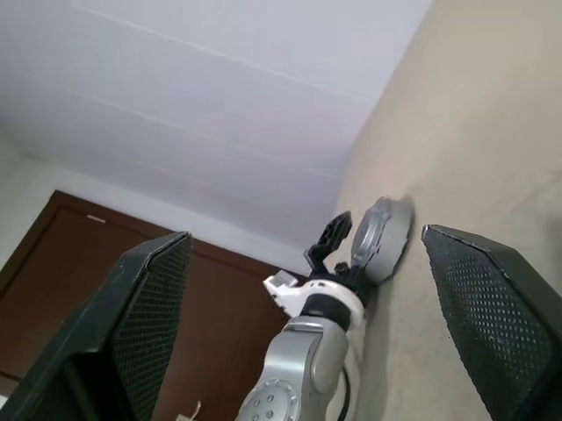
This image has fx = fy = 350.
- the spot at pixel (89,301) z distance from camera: 63 millimetres
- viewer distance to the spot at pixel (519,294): 64 millimetres
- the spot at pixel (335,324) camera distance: 303 millimetres
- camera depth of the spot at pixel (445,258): 92 millimetres
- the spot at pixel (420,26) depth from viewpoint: 675 millimetres
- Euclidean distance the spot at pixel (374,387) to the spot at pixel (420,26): 662 millimetres
